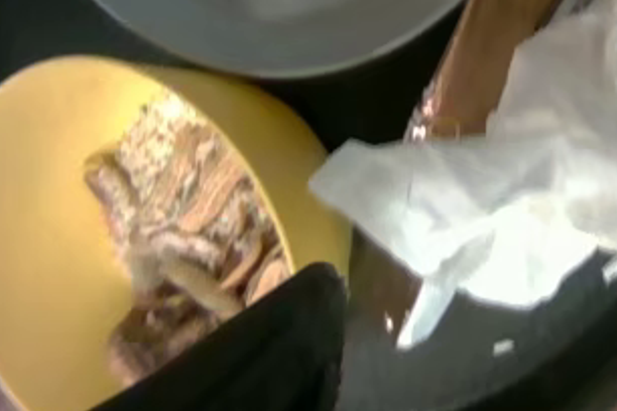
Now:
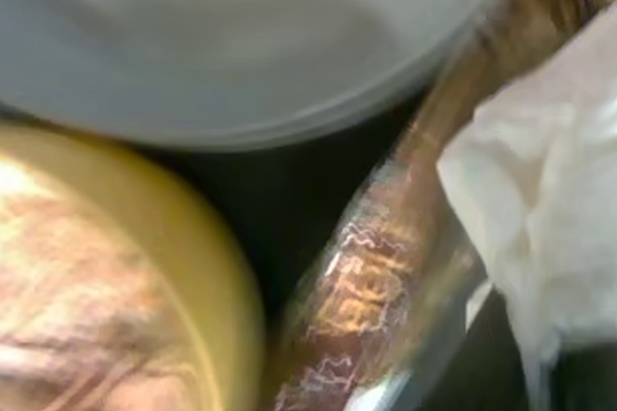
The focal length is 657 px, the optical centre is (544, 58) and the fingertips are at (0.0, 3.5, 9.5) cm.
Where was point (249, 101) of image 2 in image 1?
[336, 39]
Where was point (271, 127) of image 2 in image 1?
[350, 57]
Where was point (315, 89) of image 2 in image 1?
[388, 28]
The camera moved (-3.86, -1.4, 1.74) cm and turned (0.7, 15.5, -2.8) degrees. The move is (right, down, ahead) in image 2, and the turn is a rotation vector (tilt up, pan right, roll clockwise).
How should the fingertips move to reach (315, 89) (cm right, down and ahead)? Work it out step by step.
Same point in image 1: (388, 28)
Lens distortion: small
Corrected for the turn = (388, 28) rotated by (-0.7, -15.5, 2.8) degrees = (184, 20)
Shift in x = 184 − 315 = -131 px
Pixels from centre = 184 − 544 = -360 px
Depth = (focal length × move right − pixels from centre × move ahead) ÷ shift = (657 × (-3.86) − (-360) × 1.74) ÷ (-131) = (-2536.02 − (-626.4)) ÷ (-131) = -1909.62 ÷ (-131) = 14.6 cm
Right of the camera = (x − centre x) × depth ÷ focal length = (315 − 544) × 14.6 ÷ 657 = -5.1 cm
Down from the camera = (y − centre y) × depth ÷ focal length = (89 − 58) × 14.6 ÷ 657 = 0.7 cm
Offset = (right, down, depth) − fingertips = (-5.1, 0.7, 14.6) − (0.0, 3.5, 9.5) = (-5.1, -2.8, 5.1) cm
Between the fingers? no
